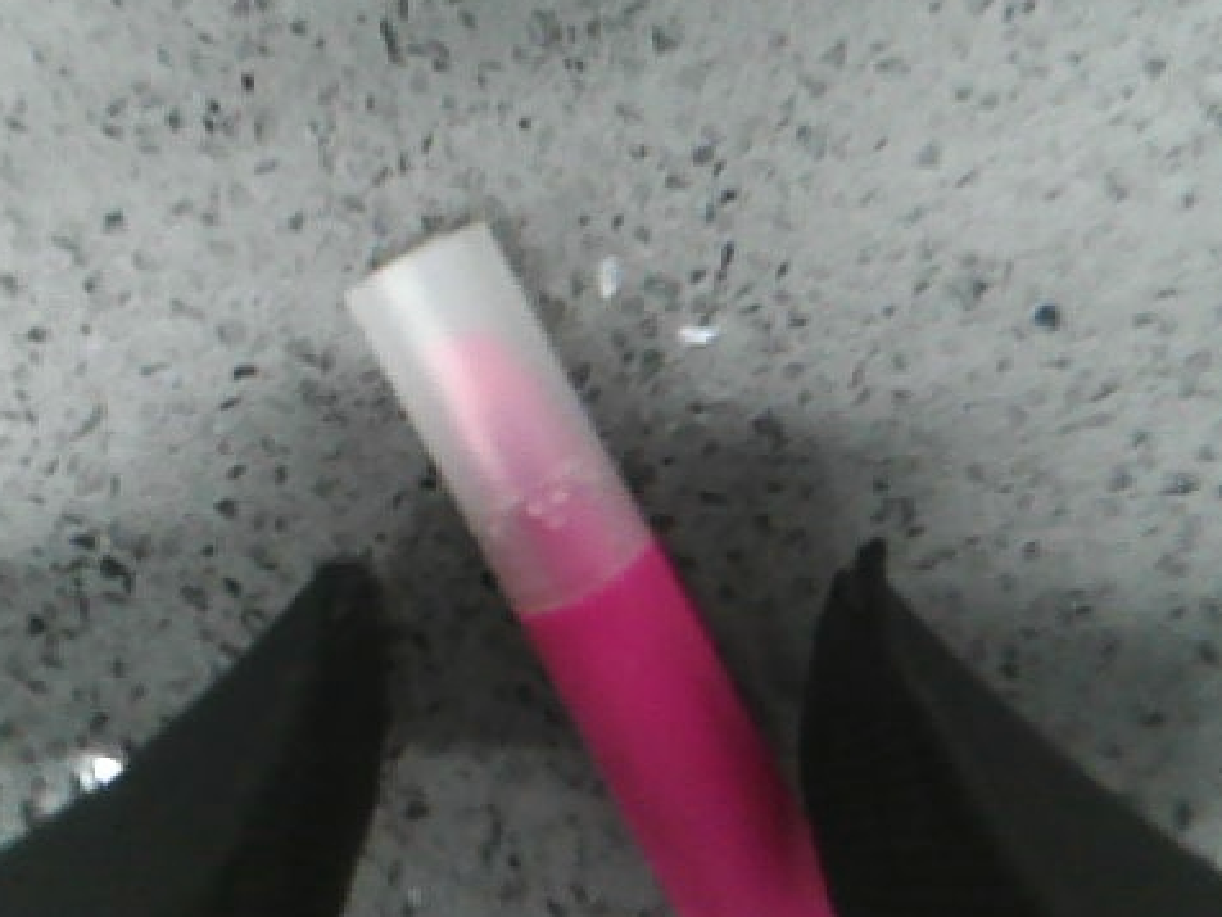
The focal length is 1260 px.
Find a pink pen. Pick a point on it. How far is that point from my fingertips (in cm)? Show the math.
Where the fingertips would meet: pixel (600, 661), depth ~ 11.6 cm
Pink pen: pixel (463, 350), depth ~ 11.9 cm
Ahead = object depth - fingertip depth = 11.9 - 11.6 = 0.3 cm
Right of the fingertips ~ -1.3 cm
Down from the fingertips ~ -2.8 cm
Total distance = sqrt(ahead**2 + right**2 + down**2) = sqrt(0.3**2 + (-1.3)**2 + (-2.8)**2) = 3.1 cm
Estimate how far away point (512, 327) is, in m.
0.12
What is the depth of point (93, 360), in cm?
12.8
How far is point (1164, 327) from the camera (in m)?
0.14
